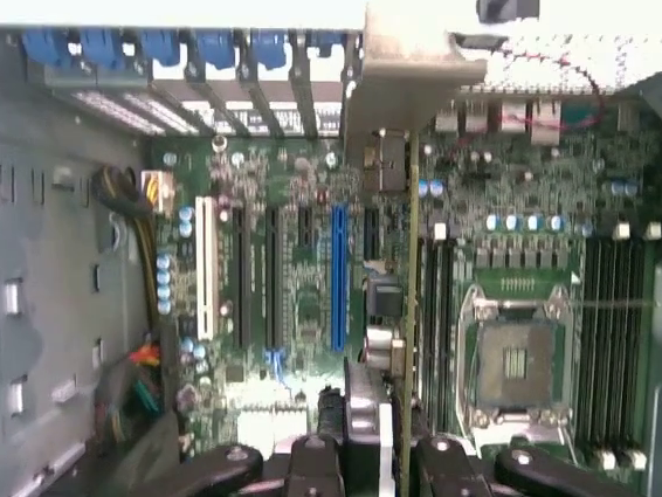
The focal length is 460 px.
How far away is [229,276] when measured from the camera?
0.962 feet

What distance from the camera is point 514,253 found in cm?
28.6

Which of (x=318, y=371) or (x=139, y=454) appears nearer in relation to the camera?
(x=139, y=454)

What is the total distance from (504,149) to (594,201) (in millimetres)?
68

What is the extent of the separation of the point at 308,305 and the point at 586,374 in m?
0.188

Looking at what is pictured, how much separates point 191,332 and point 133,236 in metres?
0.069

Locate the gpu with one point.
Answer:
[411,317]

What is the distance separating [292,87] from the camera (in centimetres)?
19.2

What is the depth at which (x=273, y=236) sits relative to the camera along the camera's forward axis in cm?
28.5

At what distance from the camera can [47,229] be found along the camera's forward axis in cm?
19.6

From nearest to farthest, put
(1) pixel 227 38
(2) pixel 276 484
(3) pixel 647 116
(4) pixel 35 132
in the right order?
1. (2) pixel 276 484
2. (1) pixel 227 38
3. (4) pixel 35 132
4. (3) pixel 647 116

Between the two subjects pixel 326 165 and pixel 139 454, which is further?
pixel 326 165

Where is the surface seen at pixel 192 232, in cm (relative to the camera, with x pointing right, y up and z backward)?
(-8.6, 1.0, -28.9)

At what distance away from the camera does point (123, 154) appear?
0.265 m

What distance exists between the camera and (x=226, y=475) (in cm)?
9.0

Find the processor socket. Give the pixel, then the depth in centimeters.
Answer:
(514, 357), 29.5 centimeters

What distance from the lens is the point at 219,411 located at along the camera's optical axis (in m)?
0.296

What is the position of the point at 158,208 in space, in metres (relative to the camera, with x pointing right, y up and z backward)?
(-0.099, 0.023, -0.268)

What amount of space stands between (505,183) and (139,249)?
0.233m
